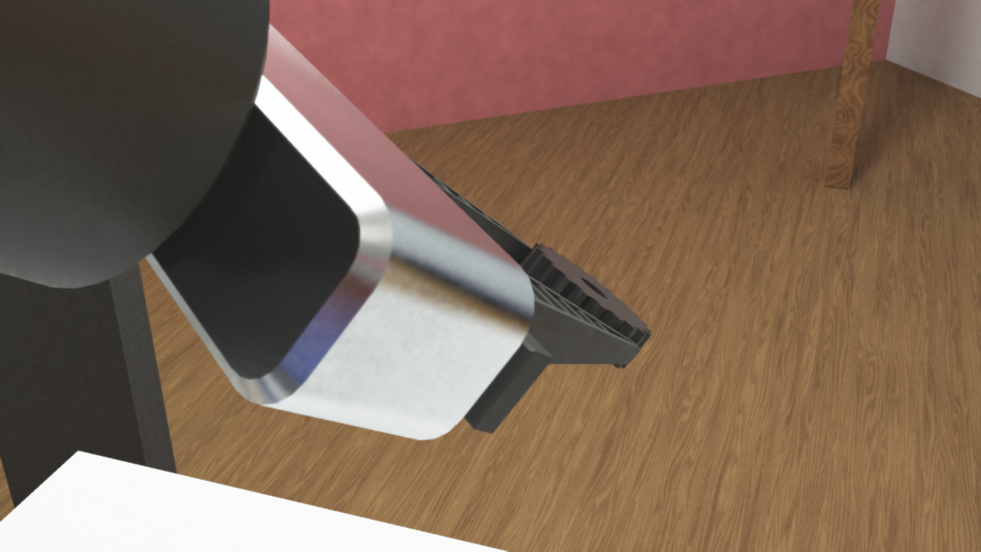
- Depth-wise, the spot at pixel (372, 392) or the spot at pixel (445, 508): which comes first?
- The spot at pixel (372, 392) is nearer the lens.
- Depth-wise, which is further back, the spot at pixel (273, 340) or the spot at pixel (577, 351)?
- I'd go with the spot at pixel (577, 351).
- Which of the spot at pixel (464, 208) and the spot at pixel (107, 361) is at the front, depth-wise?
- The spot at pixel (464, 208) is the nearer one.
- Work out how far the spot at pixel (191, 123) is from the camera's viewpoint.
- Approximately 0.132 m.
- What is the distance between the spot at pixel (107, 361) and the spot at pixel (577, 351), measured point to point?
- Estimated: 1.302 m.
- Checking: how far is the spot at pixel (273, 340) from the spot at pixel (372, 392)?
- 0.015 m or so.
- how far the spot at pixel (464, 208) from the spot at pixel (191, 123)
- Around 0.120 m, point to point.
